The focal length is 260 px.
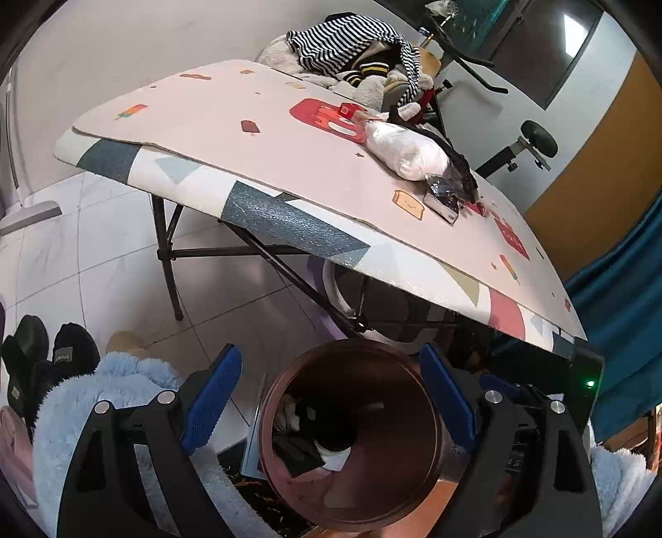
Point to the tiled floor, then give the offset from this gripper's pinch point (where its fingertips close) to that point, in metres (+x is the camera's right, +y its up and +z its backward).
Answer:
(124, 257), offset (-0.603, 0.088, -0.443)

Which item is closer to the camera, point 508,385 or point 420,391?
point 508,385

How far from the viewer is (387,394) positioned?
1.271ft

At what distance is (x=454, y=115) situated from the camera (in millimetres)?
1150

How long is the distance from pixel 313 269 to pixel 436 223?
35.1 centimetres

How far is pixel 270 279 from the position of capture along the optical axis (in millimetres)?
745

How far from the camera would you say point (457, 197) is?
0.308 metres

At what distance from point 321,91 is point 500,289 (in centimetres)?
55.6

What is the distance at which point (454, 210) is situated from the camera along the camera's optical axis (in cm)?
28.3

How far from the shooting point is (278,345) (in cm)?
63.7

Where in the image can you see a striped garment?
(352, 42)

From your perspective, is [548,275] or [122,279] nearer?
[548,275]

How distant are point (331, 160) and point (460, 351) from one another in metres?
0.606

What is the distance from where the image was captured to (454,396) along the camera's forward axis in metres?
0.076

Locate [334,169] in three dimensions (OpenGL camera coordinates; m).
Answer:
(0.006, 0.109, -0.250)

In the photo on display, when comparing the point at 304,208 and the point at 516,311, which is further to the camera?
the point at 516,311

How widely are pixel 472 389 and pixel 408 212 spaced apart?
0.215 metres

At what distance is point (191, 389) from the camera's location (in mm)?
75

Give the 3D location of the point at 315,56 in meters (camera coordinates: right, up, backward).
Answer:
(-0.051, 0.806, -0.678)
